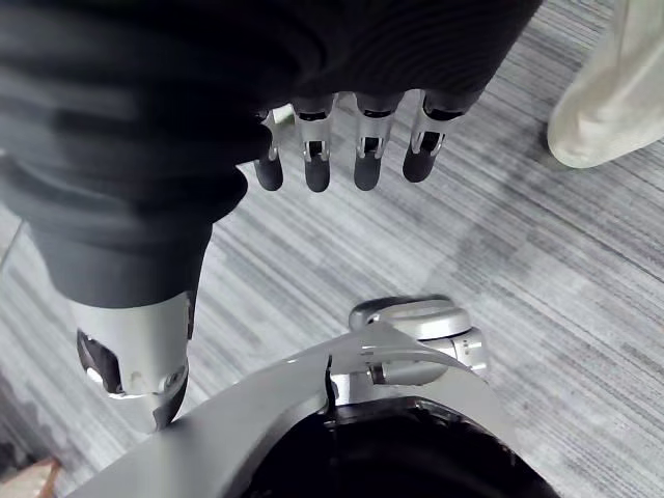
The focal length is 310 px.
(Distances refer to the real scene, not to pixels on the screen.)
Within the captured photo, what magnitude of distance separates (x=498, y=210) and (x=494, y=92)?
193mm

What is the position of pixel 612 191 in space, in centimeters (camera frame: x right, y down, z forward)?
(43.7, -10.5, 46.7)

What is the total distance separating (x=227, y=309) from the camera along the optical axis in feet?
2.15

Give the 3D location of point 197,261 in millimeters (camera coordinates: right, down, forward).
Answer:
(-28, 0, 70)

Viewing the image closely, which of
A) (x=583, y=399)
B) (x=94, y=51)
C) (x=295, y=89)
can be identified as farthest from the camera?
(x=583, y=399)

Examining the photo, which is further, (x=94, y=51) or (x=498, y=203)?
(x=498, y=203)

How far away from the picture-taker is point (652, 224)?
45.2 centimetres

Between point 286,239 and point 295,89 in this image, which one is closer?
point 295,89

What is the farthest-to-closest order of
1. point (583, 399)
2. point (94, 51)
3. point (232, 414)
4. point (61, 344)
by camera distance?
point (61, 344) > point (583, 399) > point (232, 414) > point (94, 51)

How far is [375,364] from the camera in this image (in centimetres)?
12.1

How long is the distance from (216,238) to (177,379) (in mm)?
624

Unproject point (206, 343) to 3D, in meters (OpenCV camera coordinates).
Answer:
(-0.250, 0.178, 0.665)

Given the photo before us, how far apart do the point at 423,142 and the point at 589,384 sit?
0.54m

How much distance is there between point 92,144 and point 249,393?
0.08 metres

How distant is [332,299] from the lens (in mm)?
597

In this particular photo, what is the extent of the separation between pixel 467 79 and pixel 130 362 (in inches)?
4.09

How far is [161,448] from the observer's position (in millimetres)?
74

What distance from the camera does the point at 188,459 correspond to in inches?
2.78

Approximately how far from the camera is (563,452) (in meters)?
0.48

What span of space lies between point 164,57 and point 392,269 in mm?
546

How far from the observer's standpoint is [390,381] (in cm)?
11.7

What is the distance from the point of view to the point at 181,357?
0.256 feet

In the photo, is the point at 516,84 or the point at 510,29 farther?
the point at 516,84
